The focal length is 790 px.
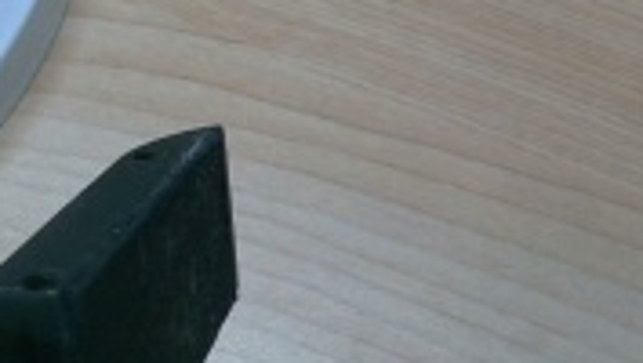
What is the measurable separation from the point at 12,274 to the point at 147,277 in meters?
0.01

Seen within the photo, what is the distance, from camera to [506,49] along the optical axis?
18.8 centimetres

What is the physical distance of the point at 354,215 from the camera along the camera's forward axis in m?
0.17

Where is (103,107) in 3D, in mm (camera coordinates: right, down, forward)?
(-49, -18, 193)

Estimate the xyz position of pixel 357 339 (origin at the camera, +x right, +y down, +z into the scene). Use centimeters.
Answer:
(0.8, 3.1, 15.8)

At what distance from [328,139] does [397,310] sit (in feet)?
0.14

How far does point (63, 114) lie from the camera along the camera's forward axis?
19.3 cm

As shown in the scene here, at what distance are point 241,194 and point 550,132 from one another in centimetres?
7.0

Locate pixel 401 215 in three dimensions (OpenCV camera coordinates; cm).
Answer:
(1.7, 0.7, 16.9)

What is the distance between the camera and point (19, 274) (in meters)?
0.07

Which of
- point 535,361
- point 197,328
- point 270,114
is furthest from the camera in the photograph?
point 270,114

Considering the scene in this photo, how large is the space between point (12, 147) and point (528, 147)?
0.378ft

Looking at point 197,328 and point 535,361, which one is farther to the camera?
point 535,361

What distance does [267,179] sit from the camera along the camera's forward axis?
0.583ft

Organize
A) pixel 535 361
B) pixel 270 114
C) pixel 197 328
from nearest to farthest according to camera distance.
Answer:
pixel 197 328 → pixel 535 361 → pixel 270 114

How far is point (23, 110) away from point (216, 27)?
1.87 inches

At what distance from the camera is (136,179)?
0.09 meters

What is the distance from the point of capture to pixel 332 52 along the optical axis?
0.19 metres

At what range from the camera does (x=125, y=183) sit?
0.09m

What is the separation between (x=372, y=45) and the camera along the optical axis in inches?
7.60

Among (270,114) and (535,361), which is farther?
(270,114)

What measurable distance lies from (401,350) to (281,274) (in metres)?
0.03
